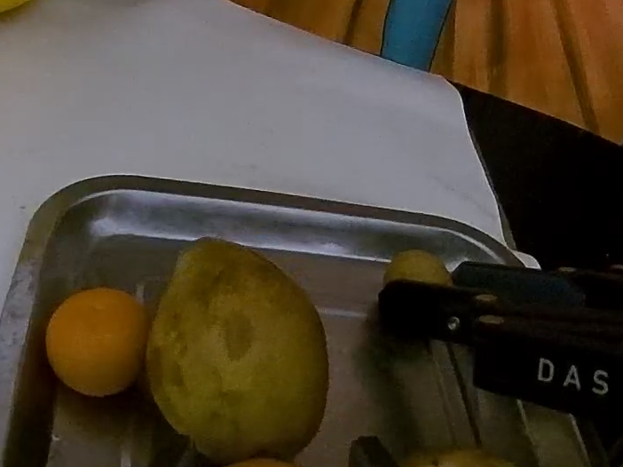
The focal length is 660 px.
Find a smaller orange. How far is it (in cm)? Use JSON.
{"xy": [97, 336], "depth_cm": 18.7}
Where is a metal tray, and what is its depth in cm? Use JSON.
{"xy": [106, 231], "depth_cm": 25.1}
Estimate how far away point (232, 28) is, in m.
0.44
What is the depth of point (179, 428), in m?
0.17
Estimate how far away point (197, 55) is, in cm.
39.2
